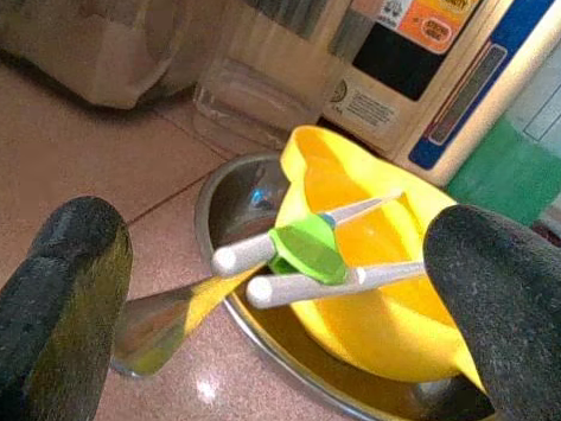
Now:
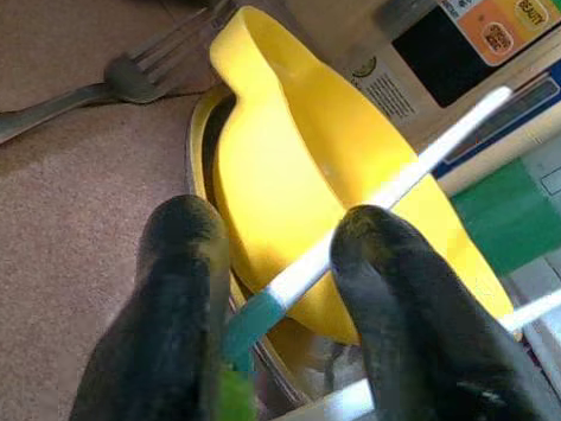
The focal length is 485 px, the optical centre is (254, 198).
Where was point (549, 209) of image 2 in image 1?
[542, 152]
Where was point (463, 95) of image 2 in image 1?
[428, 85]
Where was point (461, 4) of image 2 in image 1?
[395, 14]
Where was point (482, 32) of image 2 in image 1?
[421, 30]
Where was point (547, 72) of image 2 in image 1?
[489, 41]
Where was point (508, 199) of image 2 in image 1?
[504, 156]
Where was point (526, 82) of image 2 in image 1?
[476, 55]
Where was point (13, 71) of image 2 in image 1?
hidden
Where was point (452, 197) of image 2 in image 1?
[457, 170]
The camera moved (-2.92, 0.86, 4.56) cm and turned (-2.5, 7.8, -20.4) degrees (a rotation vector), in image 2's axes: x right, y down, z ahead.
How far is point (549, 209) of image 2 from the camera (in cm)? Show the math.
Match in image 1: (542, 152)
Lens distortion: small
With the camera's turn undone = (542, 152) rotated by (2.5, -7.8, 20.4) degrees = (462, 220)
Parallax in x = 462 − 549 = -87 px
Pixels from centre = 462 − 254 = 208 px
Depth = (focal length × move right − pixels from centre × move ahead) / parallax = (485 × (-2.92) − 208 × 4.56) / (-87) = (-1416.2 − 948.48) / (-87) = -2364.68 / (-87) = 27.2 cm
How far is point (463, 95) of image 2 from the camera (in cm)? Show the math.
Match in image 1: (428, 85)
Lens distortion: small
With the camera's turn undone = (428, 85) rotated by (2.5, -7.8, 20.4) degrees = (390, 123)
Parallax in x = 390 − 463 = -73 px
Pixels from centre = 390 − 254 = 136 px
Depth = (focal length × move right − pixels from centre × move ahead) / parallax = (485 × (-2.92) − 136 × 4.56) / (-73) = (-1416.2 − 620.16) / (-73) = -2036.36 / (-73) = 27.9 cm
